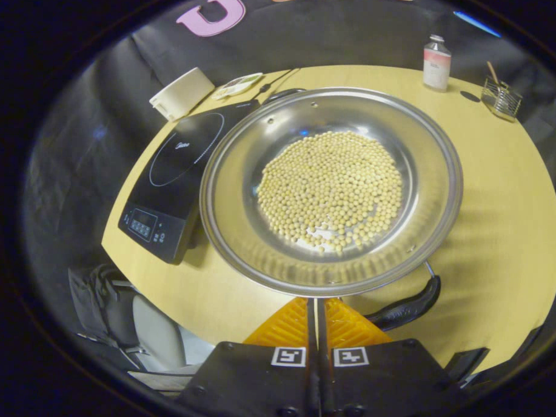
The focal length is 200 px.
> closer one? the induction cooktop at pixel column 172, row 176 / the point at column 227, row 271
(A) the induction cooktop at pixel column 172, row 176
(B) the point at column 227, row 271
(B) the point at column 227, row 271
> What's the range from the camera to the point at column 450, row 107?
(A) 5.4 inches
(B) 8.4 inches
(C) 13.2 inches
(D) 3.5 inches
(B) 8.4 inches
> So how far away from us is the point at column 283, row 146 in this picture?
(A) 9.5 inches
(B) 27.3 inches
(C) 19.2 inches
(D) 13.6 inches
(A) 9.5 inches
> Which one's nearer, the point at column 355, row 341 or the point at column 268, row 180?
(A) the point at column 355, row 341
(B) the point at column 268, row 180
(A) the point at column 355, row 341
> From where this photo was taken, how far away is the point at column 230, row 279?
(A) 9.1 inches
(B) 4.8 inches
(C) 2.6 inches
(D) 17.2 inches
(A) 9.1 inches
